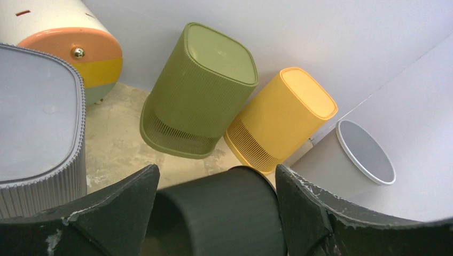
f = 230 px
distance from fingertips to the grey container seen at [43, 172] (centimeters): 19
